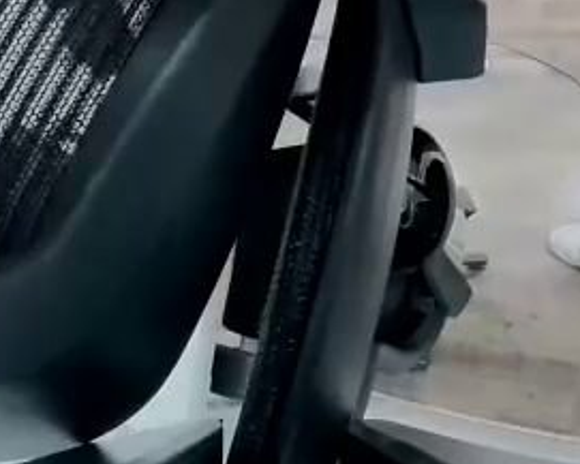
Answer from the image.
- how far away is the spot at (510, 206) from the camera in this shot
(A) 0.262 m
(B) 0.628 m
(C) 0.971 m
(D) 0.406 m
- (C)
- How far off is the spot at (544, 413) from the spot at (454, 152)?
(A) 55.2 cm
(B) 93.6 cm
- (B)
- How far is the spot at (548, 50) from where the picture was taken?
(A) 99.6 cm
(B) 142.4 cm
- (A)
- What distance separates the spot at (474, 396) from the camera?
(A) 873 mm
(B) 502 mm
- (A)
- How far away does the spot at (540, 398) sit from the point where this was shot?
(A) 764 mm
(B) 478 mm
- (A)
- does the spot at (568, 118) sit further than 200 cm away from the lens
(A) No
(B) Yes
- (A)
